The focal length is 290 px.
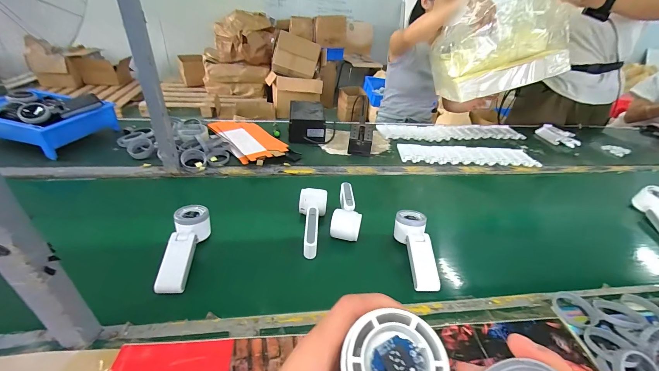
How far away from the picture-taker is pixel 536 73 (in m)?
0.93

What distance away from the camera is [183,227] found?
0.54m

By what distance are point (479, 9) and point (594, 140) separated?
0.80 m

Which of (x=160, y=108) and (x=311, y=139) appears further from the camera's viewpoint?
(x=311, y=139)

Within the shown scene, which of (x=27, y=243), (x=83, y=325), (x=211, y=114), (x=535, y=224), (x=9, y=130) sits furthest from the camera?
(x=211, y=114)

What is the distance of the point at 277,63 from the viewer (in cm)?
250.8

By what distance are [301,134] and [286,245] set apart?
38.9 cm

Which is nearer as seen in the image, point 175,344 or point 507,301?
point 175,344

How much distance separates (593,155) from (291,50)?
6.995ft

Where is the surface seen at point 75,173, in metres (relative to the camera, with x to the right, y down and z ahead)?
(-0.600, -0.028, 0.694)

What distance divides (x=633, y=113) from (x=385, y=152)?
147.7cm

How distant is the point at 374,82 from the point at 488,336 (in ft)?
8.01

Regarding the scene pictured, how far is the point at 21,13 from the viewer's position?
1145 mm

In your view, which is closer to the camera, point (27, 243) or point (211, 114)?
point (27, 243)

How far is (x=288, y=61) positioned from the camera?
2441 millimetres

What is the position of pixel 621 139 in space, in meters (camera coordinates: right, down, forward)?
(1.147, -0.182, 1.152)

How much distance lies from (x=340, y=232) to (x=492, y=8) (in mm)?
812

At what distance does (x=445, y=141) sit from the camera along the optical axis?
3.313 feet

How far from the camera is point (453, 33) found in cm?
91.2

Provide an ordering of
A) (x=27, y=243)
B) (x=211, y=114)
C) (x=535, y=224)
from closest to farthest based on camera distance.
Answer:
1. (x=27, y=243)
2. (x=535, y=224)
3. (x=211, y=114)

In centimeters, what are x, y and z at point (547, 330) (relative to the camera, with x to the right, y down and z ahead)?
(32.8, 21.9, 44.2)

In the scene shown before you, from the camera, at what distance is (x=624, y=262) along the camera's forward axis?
125.2cm

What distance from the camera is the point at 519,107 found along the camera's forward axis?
4.101 ft
